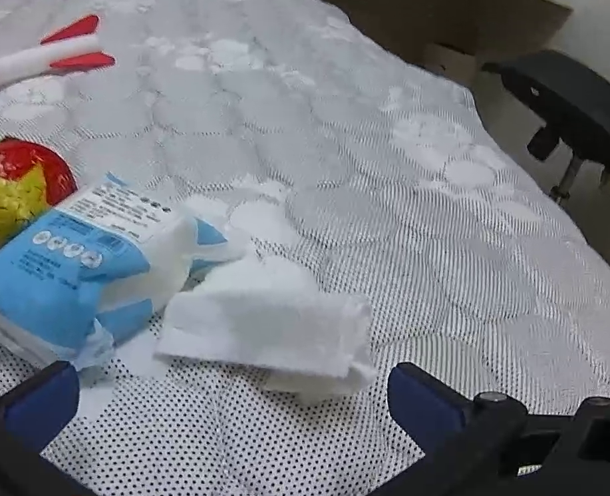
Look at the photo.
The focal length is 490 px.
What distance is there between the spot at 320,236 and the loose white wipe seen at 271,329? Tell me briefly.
Around 0.114 m.
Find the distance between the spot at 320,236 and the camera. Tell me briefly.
Approximately 0.307 m.
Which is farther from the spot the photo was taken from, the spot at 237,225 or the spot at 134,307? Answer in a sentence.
The spot at 237,225 lies farther out.
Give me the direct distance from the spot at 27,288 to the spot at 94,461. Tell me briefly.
Just about 0.076 m.
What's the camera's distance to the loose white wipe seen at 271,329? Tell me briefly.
0.202 m from the camera.
